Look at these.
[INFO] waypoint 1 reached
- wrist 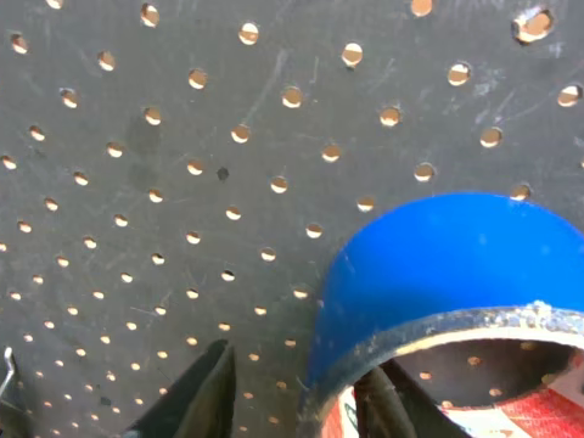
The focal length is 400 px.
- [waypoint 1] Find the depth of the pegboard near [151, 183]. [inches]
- Measured from the camera, the pegboard near [151, 183] is 4.8 inches away.
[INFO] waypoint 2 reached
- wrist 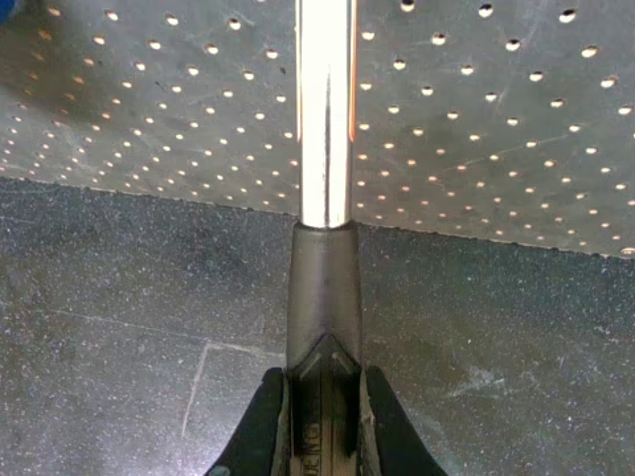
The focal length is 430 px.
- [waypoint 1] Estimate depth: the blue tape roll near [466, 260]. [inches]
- From the lens, the blue tape roll near [466, 260] is about 3.0 inches away.
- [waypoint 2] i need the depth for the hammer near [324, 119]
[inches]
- From the look of it, the hammer near [324, 119] is 2.9 inches from the camera.
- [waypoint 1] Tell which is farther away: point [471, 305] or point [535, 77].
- Depth comparison of point [471, 305] and point [535, 77]: the farther is point [535, 77].
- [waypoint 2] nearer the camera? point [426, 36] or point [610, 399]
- Comparing how far point [426, 36] and point [610, 399] are from the camera, the nearer is point [426, 36].
